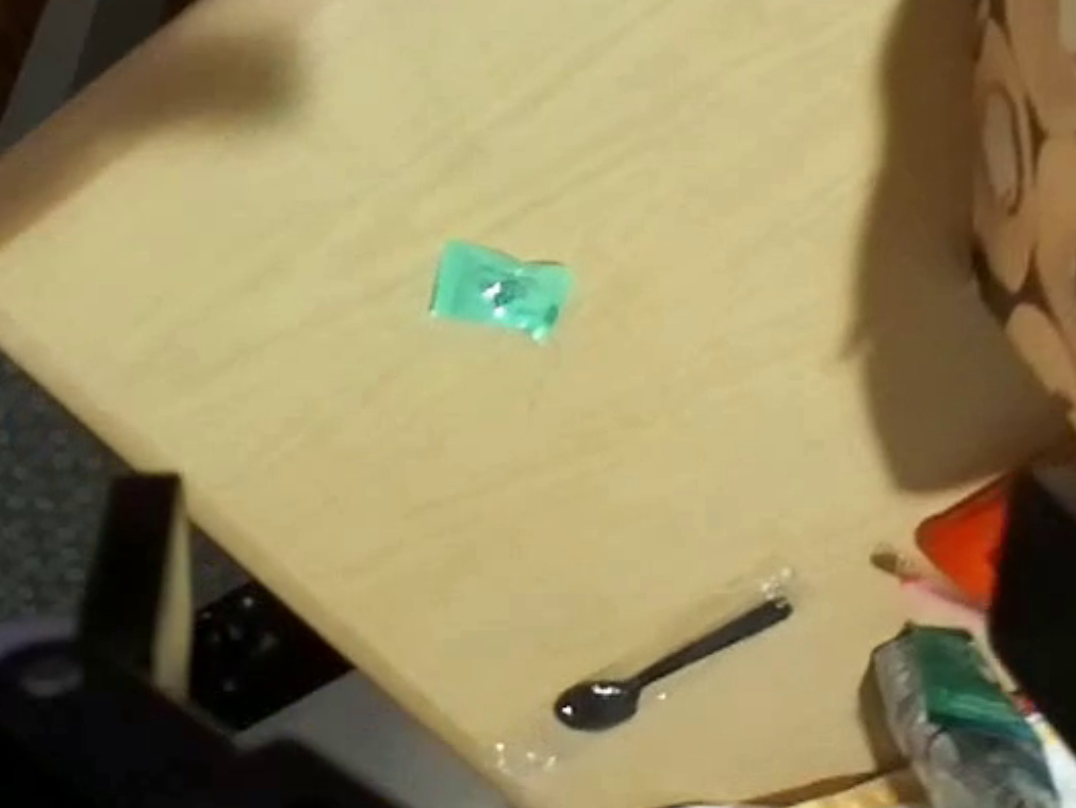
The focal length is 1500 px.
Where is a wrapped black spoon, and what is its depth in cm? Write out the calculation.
Position in the image: (669, 665)
Endpoints: (560, 723), (792, 606)
Size in the image = sqrt((792 - 560)**2 + (723 - 606)**2) = 260 px
Actual size ~ 13.6 cm
Depth = focal length * actual size / size in the image = 1500 * 13.6 / 260 = 78.5 cm
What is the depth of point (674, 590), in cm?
75.2
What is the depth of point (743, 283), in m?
0.648
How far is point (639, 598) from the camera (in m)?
0.753
